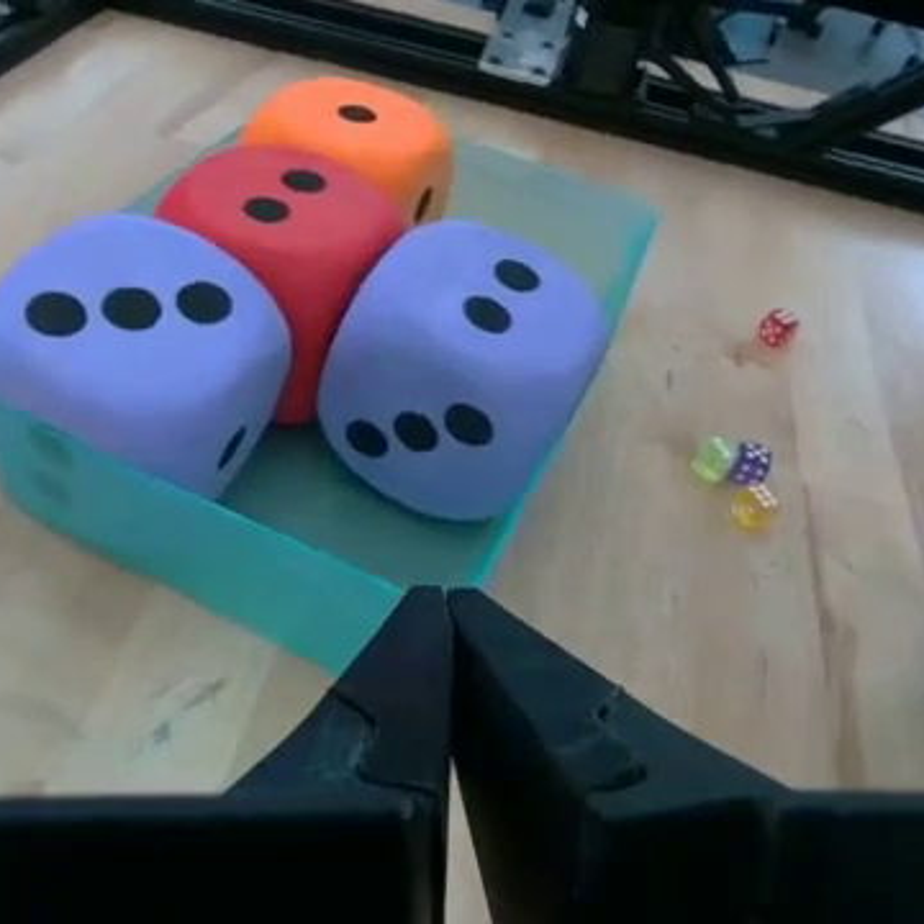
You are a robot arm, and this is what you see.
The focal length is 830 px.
### Hey, how wide's the purple dice near <129, 337>?
8.9 centimeters, roughly.

### depth from camera for the orange die near <340, 116>
Close to 33.8 centimeters.

